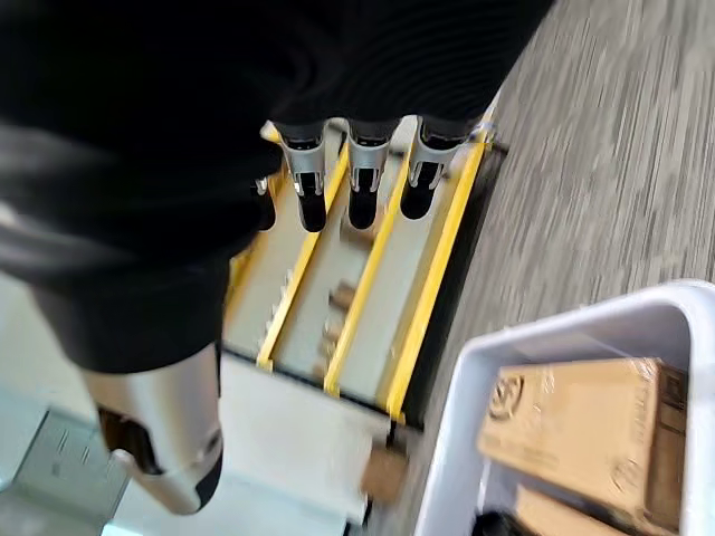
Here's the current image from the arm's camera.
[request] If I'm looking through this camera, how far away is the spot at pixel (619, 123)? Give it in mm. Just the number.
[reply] 879
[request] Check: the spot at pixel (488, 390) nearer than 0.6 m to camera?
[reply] yes
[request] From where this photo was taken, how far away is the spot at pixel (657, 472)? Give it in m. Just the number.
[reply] 0.230
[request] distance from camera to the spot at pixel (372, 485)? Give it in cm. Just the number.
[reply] 169.0
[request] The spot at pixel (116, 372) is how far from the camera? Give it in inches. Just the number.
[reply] 2.4
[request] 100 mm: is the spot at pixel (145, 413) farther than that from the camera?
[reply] no
